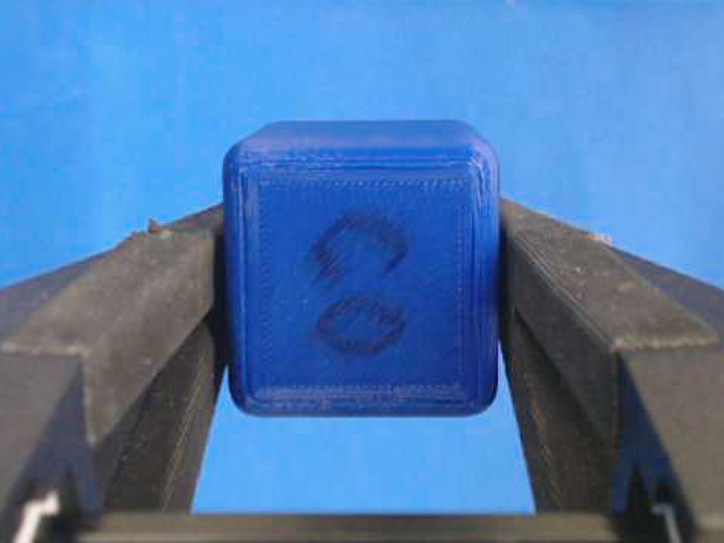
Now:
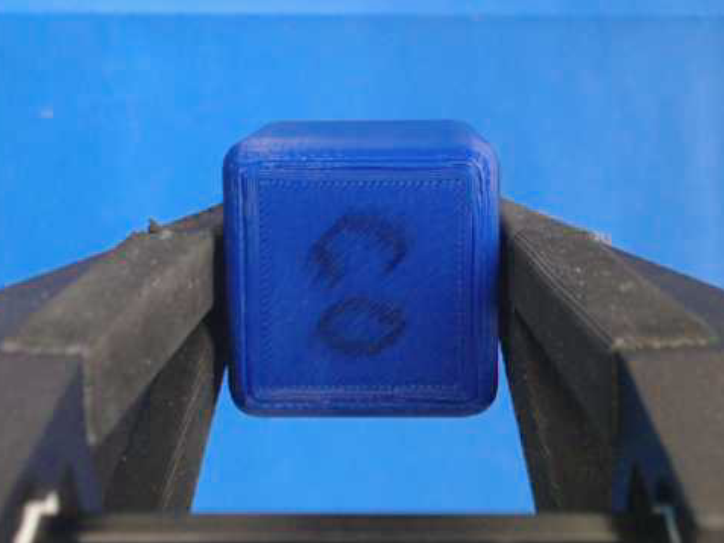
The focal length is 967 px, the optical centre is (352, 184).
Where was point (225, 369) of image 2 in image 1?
on the gripper
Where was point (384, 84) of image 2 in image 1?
[400, 78]
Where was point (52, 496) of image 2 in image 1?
on the gripper
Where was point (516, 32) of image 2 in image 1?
[558, 19]
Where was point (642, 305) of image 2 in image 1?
on the gripper
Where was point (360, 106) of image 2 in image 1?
[370, 105]
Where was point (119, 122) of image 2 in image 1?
[87, 119]
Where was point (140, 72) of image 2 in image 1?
[112, 60]
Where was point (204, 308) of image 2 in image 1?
on the gripper
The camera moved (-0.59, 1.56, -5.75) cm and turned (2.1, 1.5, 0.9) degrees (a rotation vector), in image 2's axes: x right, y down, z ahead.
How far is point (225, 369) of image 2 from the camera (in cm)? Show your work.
Match in image 1: it moves with the camera, so can't triangulate
Estimated depth ~ 14.6 cm
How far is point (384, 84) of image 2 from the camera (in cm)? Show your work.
Match in image 1: (400, 78)
Lens distortion: small
Corrected for the turn = (400, 78) rotated by (-2.1, -1.5, -0.9) degrees = (373, 113)
Parallax in y = 113 - 84 = 29 px
Pixels from centre = 113 - 184 = -71 px
Depth = (focal length * move down - pixels from centre * move ahead) / parallax = (967 * 1.56 - (-71) * (-5.75)) / 29 = (1508.52 - 408.25) / 29 = 1100.27 / 29 = 37.9 cm
